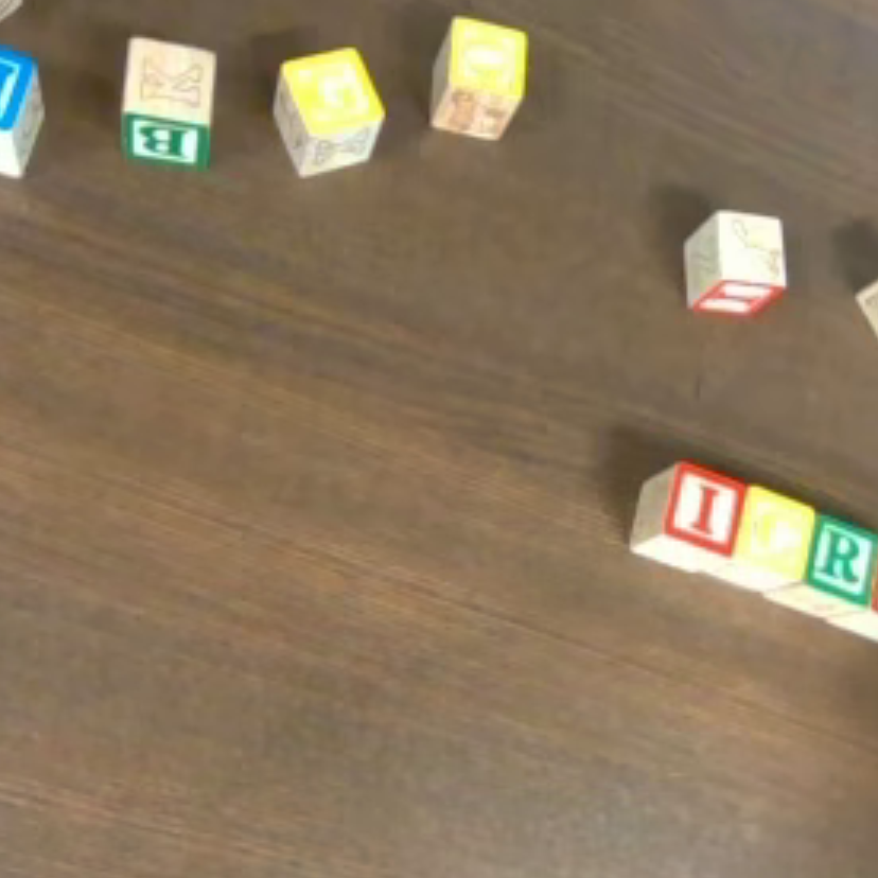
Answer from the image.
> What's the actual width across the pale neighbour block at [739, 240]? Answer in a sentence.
The real width of the pale neighbour block at [739, 240] is roughly 1.5 inches.
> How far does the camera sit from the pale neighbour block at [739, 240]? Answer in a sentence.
Judging by eye, the pale neighbour block at [739, 240] is 16.4 inches from the camera.
